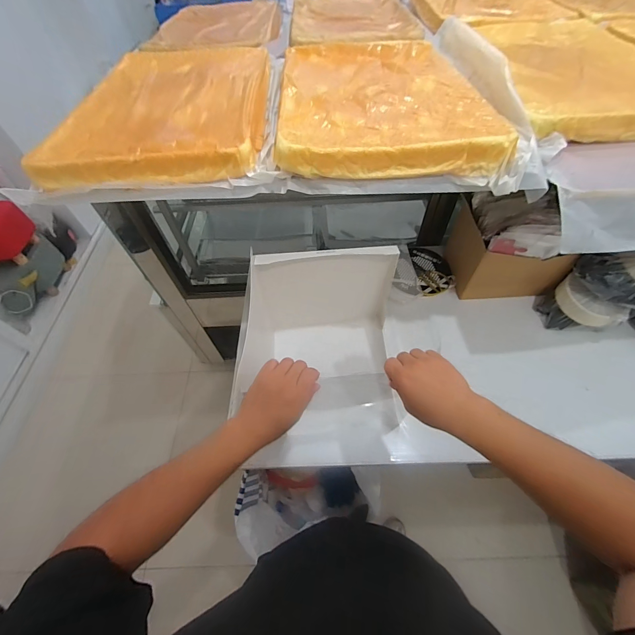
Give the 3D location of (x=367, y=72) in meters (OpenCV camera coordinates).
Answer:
(0.111, -0.547, 0.690)

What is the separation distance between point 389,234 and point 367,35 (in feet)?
2.047

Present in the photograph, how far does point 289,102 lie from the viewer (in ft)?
1.913

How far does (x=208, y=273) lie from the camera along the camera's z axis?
44.34 inches

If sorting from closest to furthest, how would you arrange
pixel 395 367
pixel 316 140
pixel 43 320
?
1. pixel 395 367
2. pixel 316 140
3. pixel 43 320

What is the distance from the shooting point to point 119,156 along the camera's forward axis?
473 mm

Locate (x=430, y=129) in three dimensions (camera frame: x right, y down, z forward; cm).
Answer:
(18.3, -30.5, 50.3)

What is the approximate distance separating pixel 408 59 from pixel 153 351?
151.2 cm

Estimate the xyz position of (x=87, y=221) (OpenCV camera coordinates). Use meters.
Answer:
(-1.369, -0.574, 1.843)

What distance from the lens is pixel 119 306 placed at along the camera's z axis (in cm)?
174.5

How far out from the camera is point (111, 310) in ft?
5.635

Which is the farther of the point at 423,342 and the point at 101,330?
the point at 101,330

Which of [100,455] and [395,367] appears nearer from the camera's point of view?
[395,367]

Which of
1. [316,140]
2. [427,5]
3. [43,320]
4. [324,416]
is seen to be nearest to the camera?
[316,140]

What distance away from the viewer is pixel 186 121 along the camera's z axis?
0.578 m

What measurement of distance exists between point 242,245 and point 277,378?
1.002 metres

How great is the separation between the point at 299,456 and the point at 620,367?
0.722 m

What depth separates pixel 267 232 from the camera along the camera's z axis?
4.379ft

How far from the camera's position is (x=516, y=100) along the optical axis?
542 mm

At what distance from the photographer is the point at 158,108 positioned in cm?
61.8

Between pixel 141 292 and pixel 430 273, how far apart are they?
1630 mm

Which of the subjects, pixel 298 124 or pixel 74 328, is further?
pixel 74 328

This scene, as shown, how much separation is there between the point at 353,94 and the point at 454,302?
53.5 centimetres
